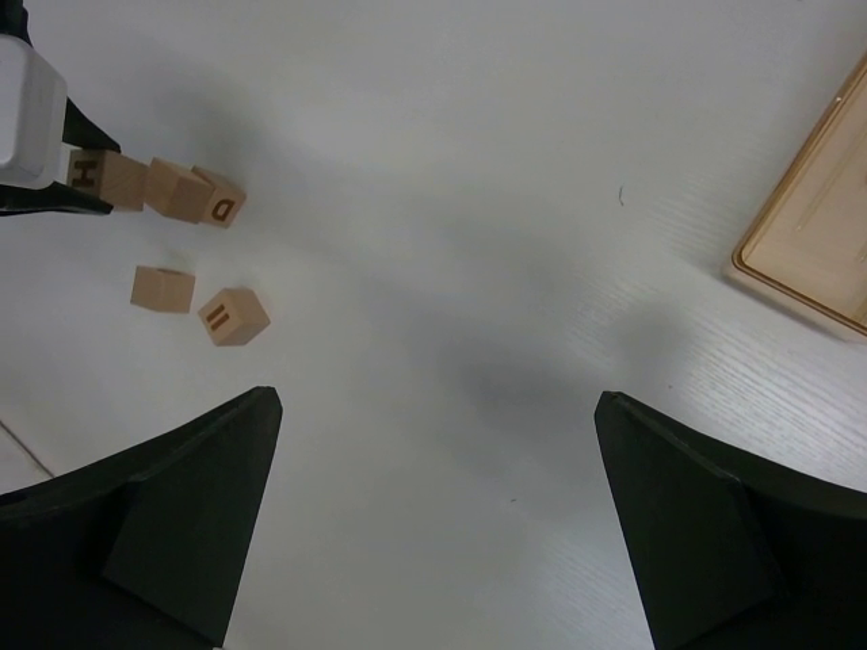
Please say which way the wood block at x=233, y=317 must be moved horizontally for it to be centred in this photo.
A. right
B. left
A
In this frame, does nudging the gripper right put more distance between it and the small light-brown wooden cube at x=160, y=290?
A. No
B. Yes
B
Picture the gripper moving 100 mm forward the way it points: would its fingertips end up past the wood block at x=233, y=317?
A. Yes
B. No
B
